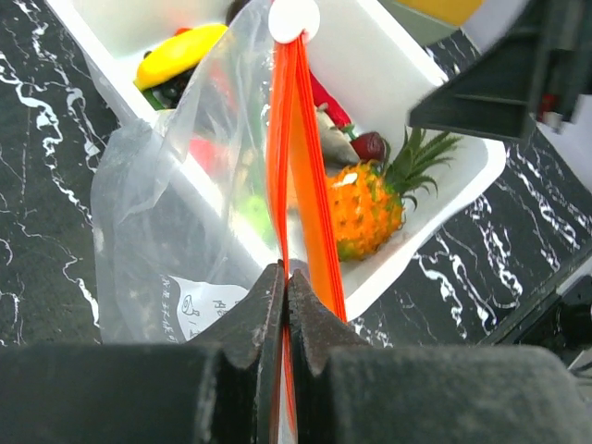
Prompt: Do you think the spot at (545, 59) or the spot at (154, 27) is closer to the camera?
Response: Between the spot at (545, 59) and the spot at (154, 27), the one more in the foreground is the spot at (545, 59).

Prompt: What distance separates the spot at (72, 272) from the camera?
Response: In this image, the depth of the spot at (72, 272) is roughly 0.400 m.

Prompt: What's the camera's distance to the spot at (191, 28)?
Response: The spot at (191, 28) sits 0.531 m from the camera.

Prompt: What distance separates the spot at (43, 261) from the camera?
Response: The z-distance from the camera to the spot at (43, 261) is 0.396 m.

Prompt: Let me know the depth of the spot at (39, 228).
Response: The spot at (39, 228) has a depth from the camera of 0.406 m.

